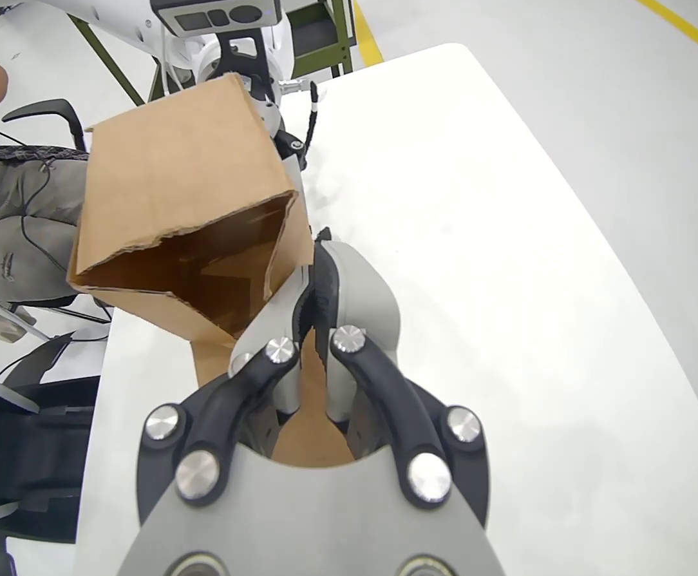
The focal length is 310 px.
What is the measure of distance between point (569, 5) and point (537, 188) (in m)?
1.999

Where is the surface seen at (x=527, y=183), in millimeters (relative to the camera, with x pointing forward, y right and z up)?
(361, 208, 122)

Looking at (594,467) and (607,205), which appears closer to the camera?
(594,467)

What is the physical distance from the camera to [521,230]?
1.119 feet

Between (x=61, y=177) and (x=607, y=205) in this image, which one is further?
(x=607, y=205)

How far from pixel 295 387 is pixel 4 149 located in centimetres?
100.8

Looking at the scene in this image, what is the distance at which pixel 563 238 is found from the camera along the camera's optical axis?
329mm

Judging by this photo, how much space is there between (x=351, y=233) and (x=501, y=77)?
4.776 ft

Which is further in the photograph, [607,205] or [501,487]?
[607,205]

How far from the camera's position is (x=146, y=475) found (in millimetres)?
60

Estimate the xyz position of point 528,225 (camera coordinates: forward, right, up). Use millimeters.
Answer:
(342, 195, 69)

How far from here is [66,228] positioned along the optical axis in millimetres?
576

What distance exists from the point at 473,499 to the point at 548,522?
26.1cm

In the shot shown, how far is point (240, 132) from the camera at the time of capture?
12.7 cm

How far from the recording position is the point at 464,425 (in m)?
0.074

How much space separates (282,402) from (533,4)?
91.74 inches

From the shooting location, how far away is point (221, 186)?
0.116 metres

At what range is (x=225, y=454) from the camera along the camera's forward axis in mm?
61

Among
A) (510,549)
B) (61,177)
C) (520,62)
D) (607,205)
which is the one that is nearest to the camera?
(510,549)

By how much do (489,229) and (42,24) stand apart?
5.099 meters

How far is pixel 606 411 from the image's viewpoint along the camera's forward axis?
26.7 cm

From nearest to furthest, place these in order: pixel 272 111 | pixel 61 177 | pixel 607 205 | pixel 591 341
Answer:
pixel 272 111
pixel 591 341
pixel 61 177
pixel 607 205

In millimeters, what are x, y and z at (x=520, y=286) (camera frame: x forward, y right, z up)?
(320, 171, 2)
